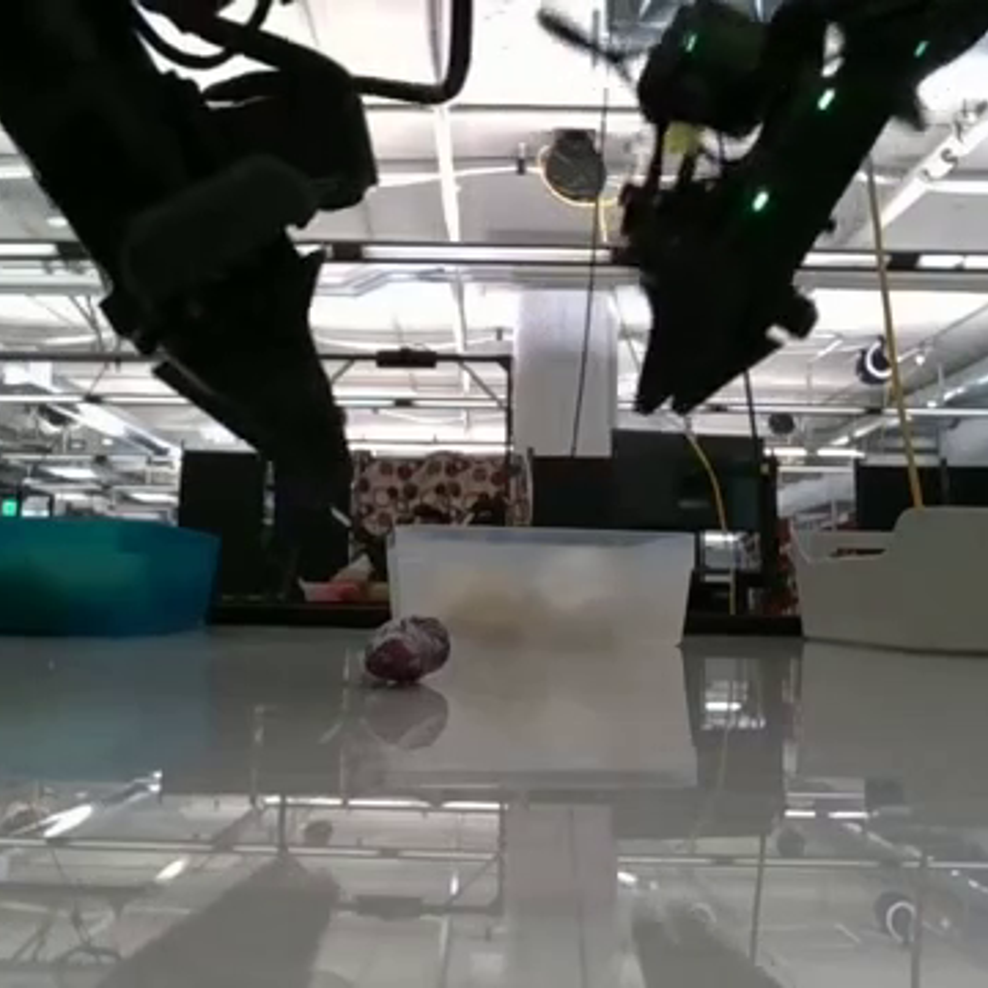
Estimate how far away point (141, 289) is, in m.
0.238
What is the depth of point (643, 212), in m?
0.516
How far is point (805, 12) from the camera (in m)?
0.470
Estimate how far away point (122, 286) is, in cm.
23.9
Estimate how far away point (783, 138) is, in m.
0.482
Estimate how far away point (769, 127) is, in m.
0.491
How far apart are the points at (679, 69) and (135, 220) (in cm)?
37.9
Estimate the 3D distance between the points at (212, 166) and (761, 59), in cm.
36.4
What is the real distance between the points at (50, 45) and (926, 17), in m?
0.413
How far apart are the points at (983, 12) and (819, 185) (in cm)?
12.0
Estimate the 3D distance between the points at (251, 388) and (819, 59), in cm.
40.2
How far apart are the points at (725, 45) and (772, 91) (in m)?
0.040
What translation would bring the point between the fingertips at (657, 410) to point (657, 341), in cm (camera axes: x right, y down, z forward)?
-1.0, -3.6, -4.5
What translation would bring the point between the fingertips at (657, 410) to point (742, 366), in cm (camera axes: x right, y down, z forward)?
5.3, -2.7, -0.3
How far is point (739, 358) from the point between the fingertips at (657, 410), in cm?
6.1
